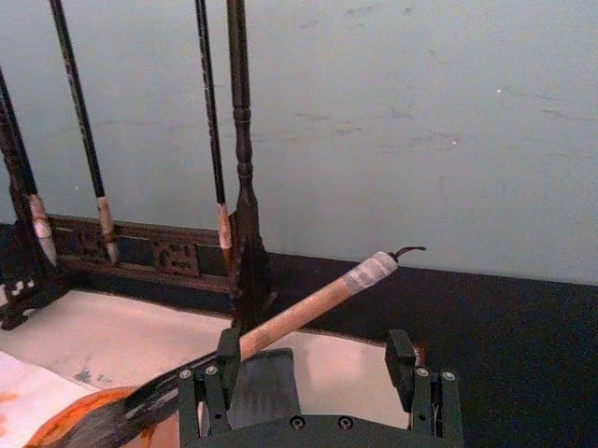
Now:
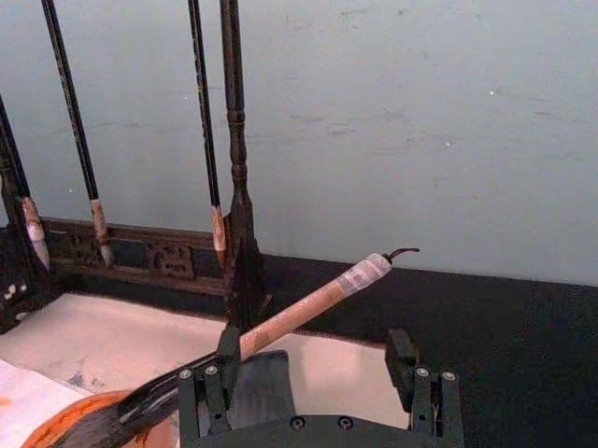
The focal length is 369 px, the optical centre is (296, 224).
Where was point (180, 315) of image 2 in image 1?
[186, 313]
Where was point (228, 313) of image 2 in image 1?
[233, 310]
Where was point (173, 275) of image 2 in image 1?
[178, 273]
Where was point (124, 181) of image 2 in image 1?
[130, 179]
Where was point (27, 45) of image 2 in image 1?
[35, 44]
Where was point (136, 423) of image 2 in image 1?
[142, 419]
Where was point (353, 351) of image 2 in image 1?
[357, 350]
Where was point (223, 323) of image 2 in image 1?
[229, 321]
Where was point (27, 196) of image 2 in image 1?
[34, 194]
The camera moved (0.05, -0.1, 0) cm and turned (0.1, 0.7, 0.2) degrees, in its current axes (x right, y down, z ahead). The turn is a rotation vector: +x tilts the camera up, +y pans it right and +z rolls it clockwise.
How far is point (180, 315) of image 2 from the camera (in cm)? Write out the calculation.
Same point in image 1: (186, 313)
Lens distortion: small
Corrected for the turn = (186, 313) rotated by (-0.1, -0.7, -0.2) degrees = (181, 314)
Shift in x = 181 - 180 = 1 px, too small to triangulate
Depth: about 38.2 cm
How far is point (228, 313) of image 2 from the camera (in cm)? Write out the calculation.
Same point in image 1: (233, 310)
Lens distortion: small
Corrected for the turn = (233, 310) rotated by (-0.1, -0.7, -0.2) degrees = (229, 311)
Shift in y = 311 - 313 = -2 px, too small to triangulate
Depth: about 30.6 cm
